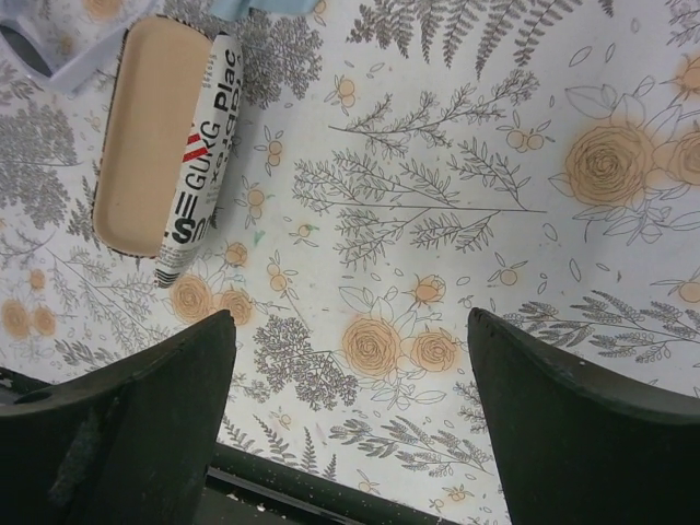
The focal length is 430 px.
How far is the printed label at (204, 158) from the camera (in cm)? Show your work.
Real size ≈ 15.4 cm
Endpoints: (171, 285), (236, 41)
Size in the image = √((236 − 171)² + (285 − 41)²) = 253 px
Distance from the camera = focal length × real size / size in the image = 430 × 15.4 / 253 = 26.2 cm
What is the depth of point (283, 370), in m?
0.309
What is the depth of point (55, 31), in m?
0.336
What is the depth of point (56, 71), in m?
0.335
